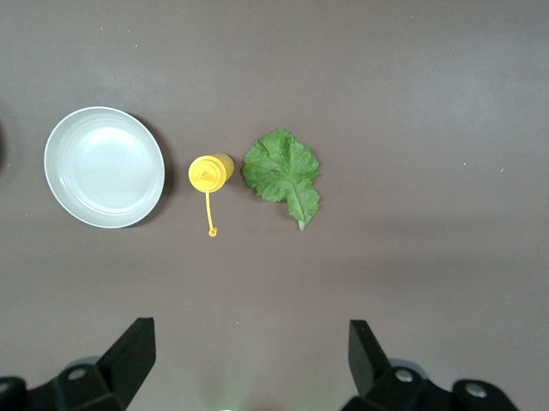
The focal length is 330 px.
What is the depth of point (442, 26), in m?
0.512
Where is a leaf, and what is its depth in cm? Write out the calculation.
Pixel: (280, 166)
Endpoints: (253, 146), (318, 199)
Span in the image = sqrt((318 - 253)^2 + (199 - 146)^2) = 84 px
Real span ≈ 13.9 cm
Depth = focal length * real span / span in the image = 330 * 13.9 / 84 = 54.6 cm
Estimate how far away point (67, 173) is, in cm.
55.4
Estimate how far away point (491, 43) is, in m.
0.516
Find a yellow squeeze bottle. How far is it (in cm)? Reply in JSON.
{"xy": [210, 171], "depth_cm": 40.9}
